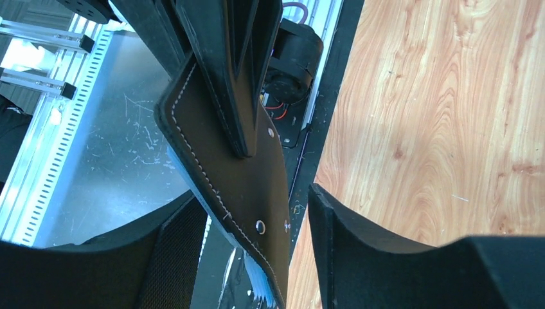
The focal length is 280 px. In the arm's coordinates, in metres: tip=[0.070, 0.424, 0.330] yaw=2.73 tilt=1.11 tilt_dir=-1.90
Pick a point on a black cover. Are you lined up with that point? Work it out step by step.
Black cover: pixel (241, 183)
Spot straight below the gripper: (258, 189)
Offset right in the image ≈ -0.001 m
Offset up in the image ≈ -0.001 m
Image right, in the arm's axes = (cos(yaw), sin(yaw)) = (cos(2.73), sin(2.73)) = (-0.916, 0.400)
Image up, in the arm's axes = (-sin(yaw), cos(yaw)) = (-0.400, -0.916)
Move = offset right × image right + offset up × image up = -0.001 × (-0.916, 0.400) + (-0.001) × (-0.400, -0.916) = (0.001, 0.001) m
Target = tip + move = (0.070, 0.424) + (0.001, 0.001) = (0.071, 0.425) m
Length of the move = √(0.001² + 0.001²) = 0.001 m
Lined up (within 0.02 m)? 0.001 < 0.02, so yes
